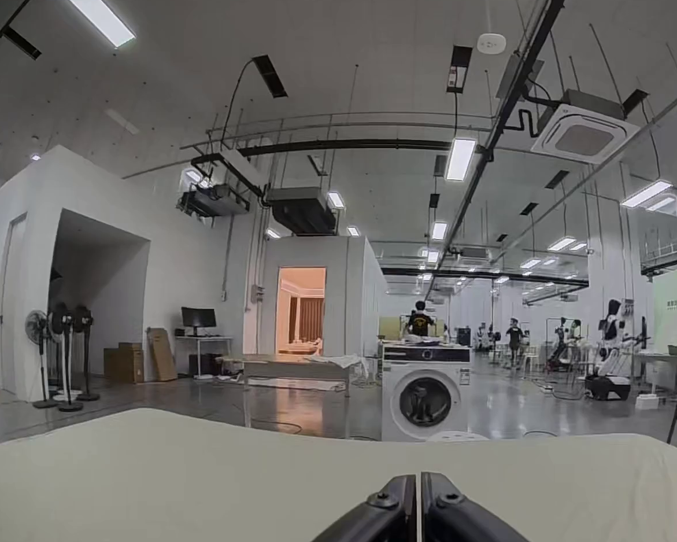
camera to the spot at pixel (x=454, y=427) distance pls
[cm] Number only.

189.5

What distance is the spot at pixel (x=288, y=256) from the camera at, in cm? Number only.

768.5

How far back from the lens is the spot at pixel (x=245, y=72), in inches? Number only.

214.2

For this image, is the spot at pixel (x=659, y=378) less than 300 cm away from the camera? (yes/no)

no

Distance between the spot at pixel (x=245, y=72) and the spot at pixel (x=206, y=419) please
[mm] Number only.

5651

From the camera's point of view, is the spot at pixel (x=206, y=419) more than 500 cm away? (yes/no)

no

